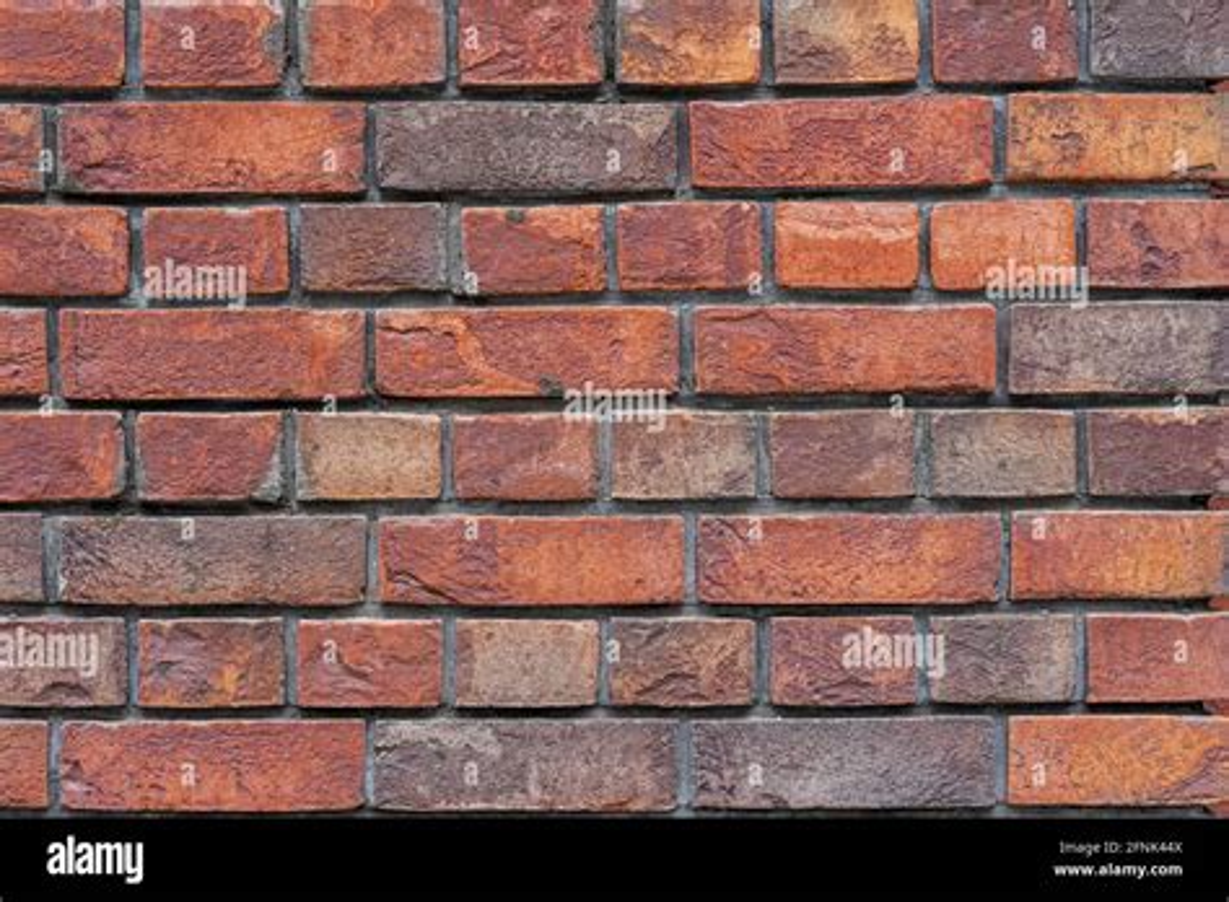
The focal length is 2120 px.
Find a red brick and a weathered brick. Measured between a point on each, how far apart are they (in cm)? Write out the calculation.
Red brick: at (213, 765), depth ≈ 150.5 cm
Weathered brick: at (843, 143), depth ≈ 149.1 cm
Difference in the image plane ≈ 62.7 cm
Depth difference = 150.5 - 149.1 = 1.4 cm
Straight-line distance = sqrt(difference in the image plane^2 + depth difference^2) = sqrt(62.7^2 + 1.4^2) = 62.7 cm
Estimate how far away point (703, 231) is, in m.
1.491
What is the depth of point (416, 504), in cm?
150.0
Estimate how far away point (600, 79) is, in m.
1.489
